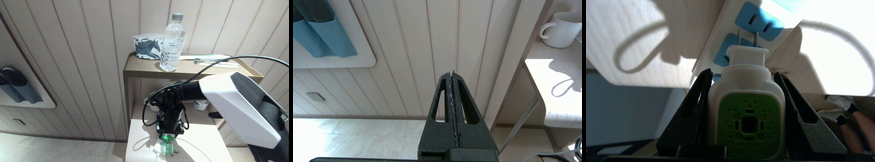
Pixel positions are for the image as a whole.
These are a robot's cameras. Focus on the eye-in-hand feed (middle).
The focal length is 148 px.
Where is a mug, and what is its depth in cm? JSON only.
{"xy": [561, 29], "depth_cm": 48.6}
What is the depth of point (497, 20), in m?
0.587
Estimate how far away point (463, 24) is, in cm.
60.8
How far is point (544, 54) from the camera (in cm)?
51.0
